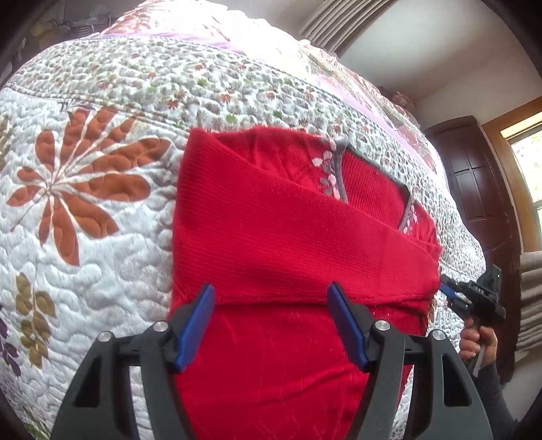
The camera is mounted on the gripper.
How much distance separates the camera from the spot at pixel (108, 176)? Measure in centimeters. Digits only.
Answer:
14.2
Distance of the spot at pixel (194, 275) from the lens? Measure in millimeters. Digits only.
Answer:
162
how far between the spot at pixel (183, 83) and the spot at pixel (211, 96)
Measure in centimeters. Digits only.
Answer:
3.9
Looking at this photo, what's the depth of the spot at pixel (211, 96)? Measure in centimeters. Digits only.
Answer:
19.0
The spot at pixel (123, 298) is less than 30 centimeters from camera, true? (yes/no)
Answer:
Yes
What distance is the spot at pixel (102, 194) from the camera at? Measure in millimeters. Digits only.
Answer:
138
